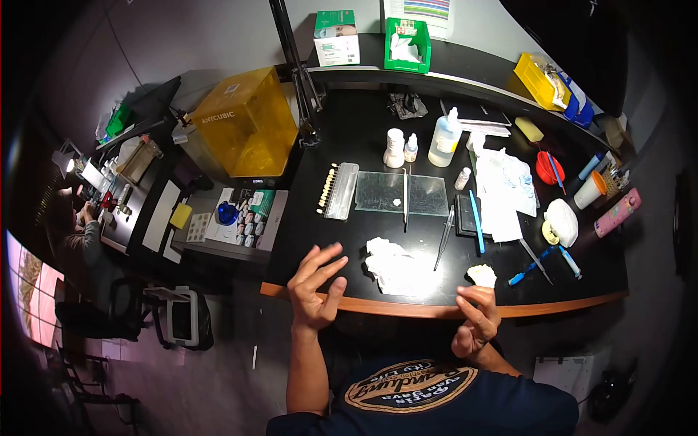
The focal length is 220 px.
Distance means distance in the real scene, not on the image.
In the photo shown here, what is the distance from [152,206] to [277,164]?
0.532 m

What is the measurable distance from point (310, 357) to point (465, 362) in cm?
28.5

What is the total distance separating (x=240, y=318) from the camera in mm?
1078

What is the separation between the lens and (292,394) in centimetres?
32.5

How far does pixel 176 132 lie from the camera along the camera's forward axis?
0.558 meters

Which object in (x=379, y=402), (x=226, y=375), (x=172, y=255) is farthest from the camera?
(x=226, y=375)

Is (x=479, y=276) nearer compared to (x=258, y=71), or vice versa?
(x=479, y=276)

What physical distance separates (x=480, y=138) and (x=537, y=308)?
1.420 feet

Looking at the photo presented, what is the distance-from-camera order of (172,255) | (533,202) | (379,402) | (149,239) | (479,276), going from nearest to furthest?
(379,402)
(479,276)
(533,202)
(149,239)
(172,255)

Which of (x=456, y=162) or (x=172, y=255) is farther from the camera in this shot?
(x=172, y=255)

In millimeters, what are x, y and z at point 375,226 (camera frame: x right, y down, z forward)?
(50, 2, 441)

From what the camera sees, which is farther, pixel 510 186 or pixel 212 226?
pixel 212 226

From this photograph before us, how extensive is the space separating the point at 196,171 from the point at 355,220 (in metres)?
0.755

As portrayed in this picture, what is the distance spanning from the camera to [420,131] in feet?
1.852

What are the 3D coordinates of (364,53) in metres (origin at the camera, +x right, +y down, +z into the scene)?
(0.036, -0.422, 0.427)

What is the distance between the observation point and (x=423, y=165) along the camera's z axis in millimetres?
523

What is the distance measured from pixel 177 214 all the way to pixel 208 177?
206 millimetres

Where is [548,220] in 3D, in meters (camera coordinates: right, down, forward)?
(0.498, -0.014, 0.391)

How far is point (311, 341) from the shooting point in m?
0.333

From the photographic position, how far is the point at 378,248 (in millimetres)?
398

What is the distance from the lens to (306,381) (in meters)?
0.326

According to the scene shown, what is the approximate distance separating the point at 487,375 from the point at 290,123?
2.747 feet

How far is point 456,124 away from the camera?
15.69 inches
